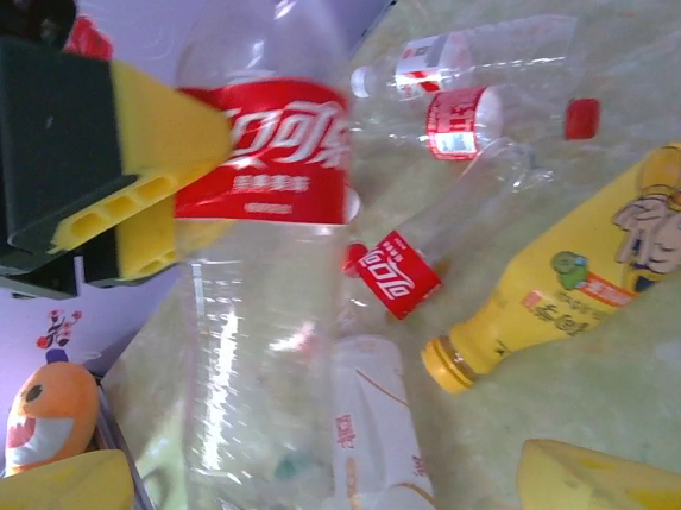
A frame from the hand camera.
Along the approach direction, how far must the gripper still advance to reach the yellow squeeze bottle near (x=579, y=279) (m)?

0.183 meters from the fingertips.

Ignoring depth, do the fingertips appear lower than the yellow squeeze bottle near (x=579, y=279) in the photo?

Yes.

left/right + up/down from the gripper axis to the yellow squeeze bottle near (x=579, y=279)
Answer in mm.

You'd move 157 millimeters right and 40 millimeters down.

